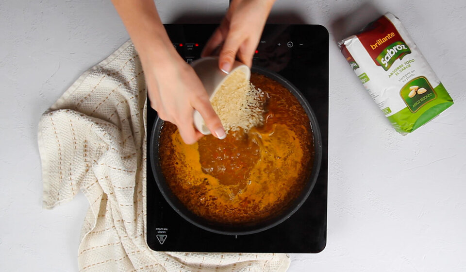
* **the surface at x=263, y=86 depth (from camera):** 82.9 centimetres
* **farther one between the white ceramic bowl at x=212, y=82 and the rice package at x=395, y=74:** the rice package
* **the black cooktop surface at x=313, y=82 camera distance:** 85.9 centimetres
